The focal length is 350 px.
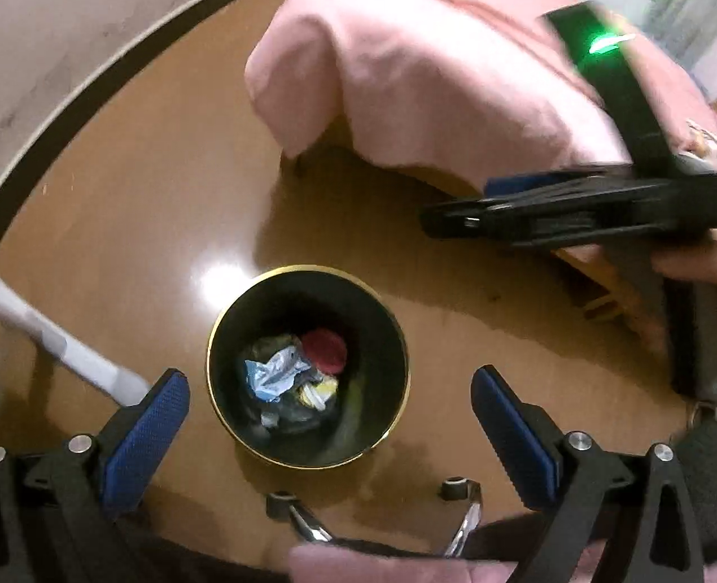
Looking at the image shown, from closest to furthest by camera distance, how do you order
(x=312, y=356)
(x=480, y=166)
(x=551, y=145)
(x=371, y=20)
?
(x=371, y=20) → (x=551, y=145) → (x=480, y=166) → (x=312, y=356)

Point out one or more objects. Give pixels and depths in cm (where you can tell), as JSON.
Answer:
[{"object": "red lid", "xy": [324, 351], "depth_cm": 53.7}, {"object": "black bin", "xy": [223, 386]}, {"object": "wooden floor", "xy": [144, 200], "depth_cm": 57.4}, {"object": "pink cover", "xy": [415, 64], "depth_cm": 33.6}]

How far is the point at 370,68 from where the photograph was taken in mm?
342

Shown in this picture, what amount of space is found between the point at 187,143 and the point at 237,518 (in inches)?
29.65

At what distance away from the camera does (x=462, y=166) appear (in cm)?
46.8

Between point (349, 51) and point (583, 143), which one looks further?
point (583, 143)

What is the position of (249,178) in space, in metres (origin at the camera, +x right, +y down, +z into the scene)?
(-0.221, -0.230, 0.658)

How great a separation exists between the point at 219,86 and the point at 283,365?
71.6cm

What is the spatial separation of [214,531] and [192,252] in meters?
0.499

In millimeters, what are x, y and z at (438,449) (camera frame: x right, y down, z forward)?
(157, 300, 602)

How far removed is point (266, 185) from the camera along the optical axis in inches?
26.21

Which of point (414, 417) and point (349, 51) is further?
point (414, 417)

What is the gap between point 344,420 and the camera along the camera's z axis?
0.491m

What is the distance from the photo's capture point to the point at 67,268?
0.481 m

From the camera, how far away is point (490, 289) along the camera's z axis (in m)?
0.751

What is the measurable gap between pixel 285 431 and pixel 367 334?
0.647 feet

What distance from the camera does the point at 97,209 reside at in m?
0.535

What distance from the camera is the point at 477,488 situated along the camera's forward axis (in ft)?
1.869
